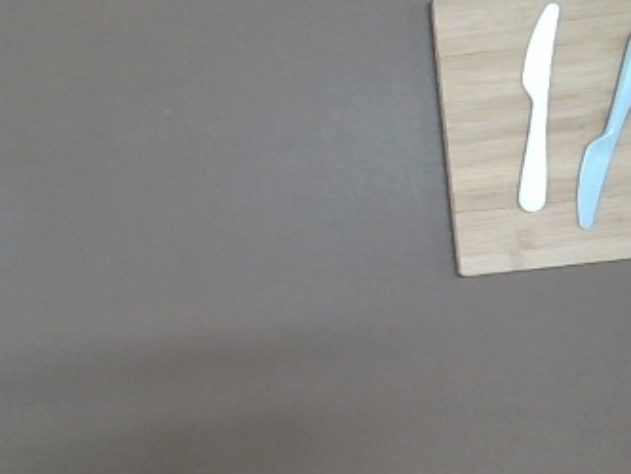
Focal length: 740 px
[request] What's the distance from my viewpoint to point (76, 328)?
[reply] 66.0 cm
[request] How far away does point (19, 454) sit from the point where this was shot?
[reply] 66.3 cm
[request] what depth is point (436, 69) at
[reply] 64.8 cm
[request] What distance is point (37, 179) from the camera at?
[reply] 65.9 cm
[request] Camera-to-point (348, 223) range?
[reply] 65.3 cm
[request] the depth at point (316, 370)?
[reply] 65.5 cm
